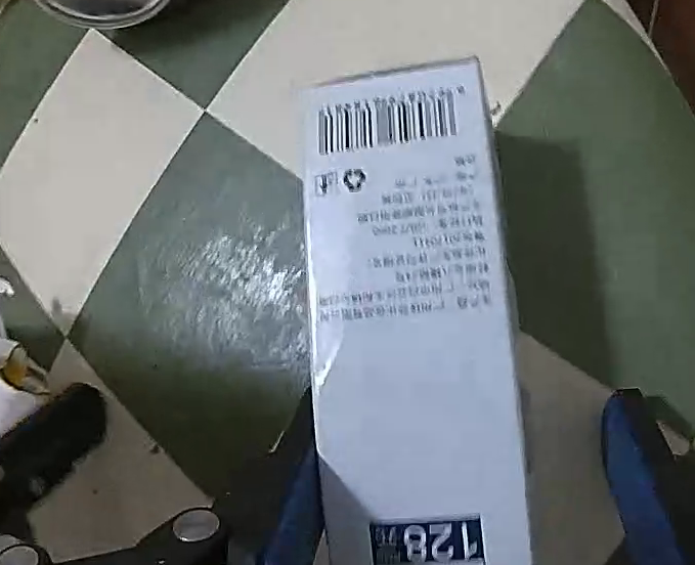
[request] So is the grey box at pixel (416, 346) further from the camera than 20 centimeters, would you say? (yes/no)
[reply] No
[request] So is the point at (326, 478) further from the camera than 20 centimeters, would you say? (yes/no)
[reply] No
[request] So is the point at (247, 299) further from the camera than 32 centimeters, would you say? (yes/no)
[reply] No
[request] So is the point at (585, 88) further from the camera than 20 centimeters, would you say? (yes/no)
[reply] No
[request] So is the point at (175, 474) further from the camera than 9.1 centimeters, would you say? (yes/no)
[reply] Yes
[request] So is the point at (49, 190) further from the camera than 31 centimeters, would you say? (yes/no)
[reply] No
